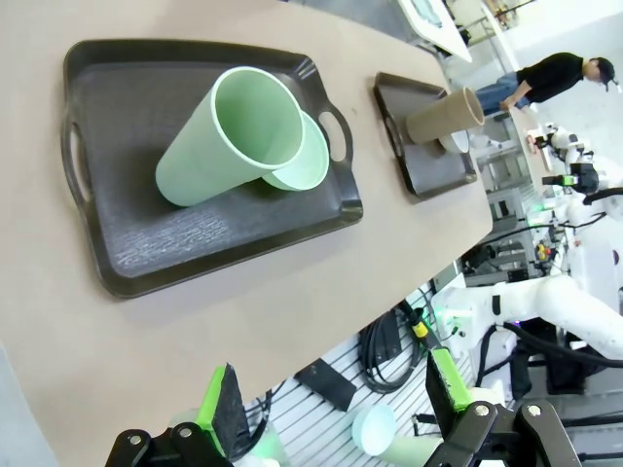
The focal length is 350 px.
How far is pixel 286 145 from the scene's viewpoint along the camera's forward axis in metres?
0.29

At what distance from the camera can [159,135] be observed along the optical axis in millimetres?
364

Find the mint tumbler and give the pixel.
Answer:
(230, 136)

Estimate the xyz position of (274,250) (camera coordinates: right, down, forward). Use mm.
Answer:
(-42, 14, 418)

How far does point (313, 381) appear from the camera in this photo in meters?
0.61

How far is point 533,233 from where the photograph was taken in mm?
2071

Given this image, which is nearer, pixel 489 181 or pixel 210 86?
pixel 210 86

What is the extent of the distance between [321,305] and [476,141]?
2196 millimetres

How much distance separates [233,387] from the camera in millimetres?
122

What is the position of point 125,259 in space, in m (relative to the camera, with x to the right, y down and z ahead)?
(-0.186, 0.021, 0.321)

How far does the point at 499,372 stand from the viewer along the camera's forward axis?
6.644 feet

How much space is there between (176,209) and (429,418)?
2.148ft

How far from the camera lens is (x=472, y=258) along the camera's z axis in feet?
8.81

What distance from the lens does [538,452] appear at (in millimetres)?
67

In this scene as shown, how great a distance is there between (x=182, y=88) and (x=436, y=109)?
505 millimetres

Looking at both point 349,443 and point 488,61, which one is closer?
point 349,443

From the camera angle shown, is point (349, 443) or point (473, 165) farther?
point (473, 165)

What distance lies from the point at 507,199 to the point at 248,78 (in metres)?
2.53
